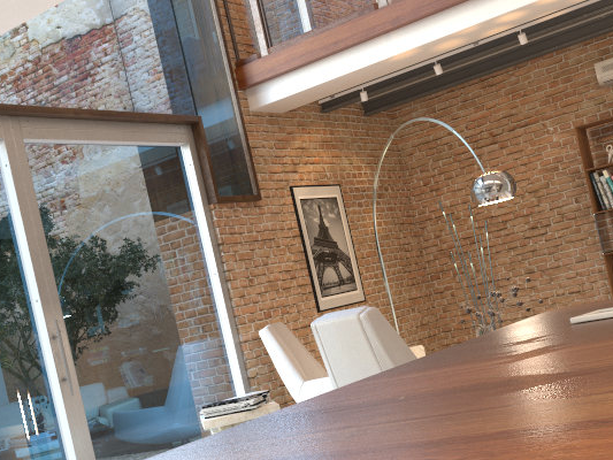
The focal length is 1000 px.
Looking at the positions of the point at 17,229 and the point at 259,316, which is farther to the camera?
the point at 259,316

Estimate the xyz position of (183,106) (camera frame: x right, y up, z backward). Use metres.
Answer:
(-1.02, 1.01, -8.33)

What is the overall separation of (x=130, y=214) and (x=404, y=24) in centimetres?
264

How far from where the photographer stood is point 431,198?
11.3 meters

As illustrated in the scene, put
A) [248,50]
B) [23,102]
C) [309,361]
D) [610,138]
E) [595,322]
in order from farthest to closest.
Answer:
[610,138]
[248,50]
[309,361]
[23,102]
[595,322]

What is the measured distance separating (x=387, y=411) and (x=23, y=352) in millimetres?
5463

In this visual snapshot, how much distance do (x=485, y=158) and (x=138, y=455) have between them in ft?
18.4

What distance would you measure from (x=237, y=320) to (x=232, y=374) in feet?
1.45

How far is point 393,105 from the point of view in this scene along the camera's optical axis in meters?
10.7

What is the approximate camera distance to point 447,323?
1127 cm

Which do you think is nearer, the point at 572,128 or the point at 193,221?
the point at 193,221

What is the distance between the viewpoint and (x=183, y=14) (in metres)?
8.45

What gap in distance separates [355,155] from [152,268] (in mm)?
3593

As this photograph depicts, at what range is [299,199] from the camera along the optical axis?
9340 millimetres

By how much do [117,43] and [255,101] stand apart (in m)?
1.29

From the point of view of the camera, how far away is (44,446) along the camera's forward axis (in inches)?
243

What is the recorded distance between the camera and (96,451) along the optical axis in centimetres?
655

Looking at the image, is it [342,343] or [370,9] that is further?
[370,9]

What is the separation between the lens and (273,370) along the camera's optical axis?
8.37 metres

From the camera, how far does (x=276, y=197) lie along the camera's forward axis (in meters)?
9.05

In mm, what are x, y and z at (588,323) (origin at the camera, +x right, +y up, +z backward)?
(489, -166, -1793)

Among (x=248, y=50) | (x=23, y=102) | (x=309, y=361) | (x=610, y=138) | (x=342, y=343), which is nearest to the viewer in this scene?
(x=342, y=343)

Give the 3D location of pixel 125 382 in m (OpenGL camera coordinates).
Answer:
(-1.28, -1.08, -6.96)
